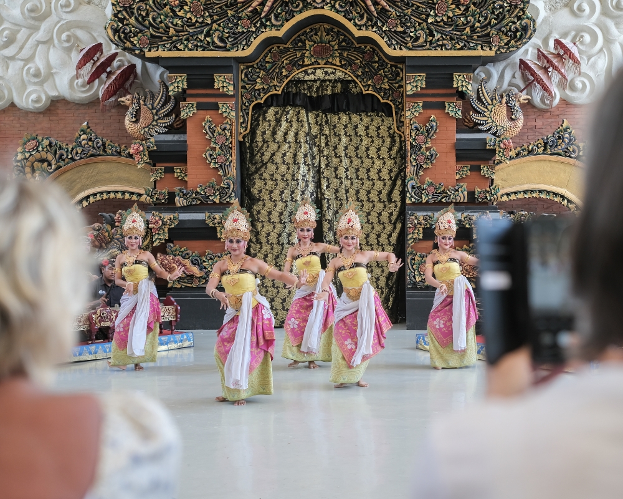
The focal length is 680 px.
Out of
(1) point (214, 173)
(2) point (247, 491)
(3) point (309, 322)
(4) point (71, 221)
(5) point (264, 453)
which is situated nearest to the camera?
(4) point (71, 221)

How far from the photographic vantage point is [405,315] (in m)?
10.1

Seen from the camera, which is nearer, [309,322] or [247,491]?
[247,491]

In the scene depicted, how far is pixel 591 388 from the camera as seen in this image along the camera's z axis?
0.55m

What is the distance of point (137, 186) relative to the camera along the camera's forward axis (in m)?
9.80

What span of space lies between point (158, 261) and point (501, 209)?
16.4ft

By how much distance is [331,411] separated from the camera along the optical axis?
181 inches

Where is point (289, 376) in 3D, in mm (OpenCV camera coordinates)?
(-196, 1125, 6066)

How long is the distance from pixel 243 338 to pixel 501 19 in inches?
251

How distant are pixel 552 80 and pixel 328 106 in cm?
321

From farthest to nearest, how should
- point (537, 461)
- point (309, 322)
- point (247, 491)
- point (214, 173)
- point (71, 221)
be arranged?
point (214, 173) > point (309, 322) > point (247, 491) > point (71, 221) > point (537, 461)

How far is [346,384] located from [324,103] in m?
5.59

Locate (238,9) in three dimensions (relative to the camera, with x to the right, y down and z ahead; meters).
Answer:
(-0.97, -3.22, 9.18)

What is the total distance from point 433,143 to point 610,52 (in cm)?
304

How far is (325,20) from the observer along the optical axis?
9.38 metres

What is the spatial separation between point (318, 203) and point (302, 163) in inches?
24.6

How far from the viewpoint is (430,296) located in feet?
29.4

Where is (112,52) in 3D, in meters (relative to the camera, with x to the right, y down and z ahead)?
(-2.84, -2.81, 9.76)

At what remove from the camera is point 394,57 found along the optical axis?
30.5 feet

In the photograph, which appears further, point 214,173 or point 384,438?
point 214,173

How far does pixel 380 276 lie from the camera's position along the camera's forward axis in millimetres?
9844

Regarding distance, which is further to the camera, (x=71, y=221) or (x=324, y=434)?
(x=324, y=434)

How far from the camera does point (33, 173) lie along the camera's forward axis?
9750 mm
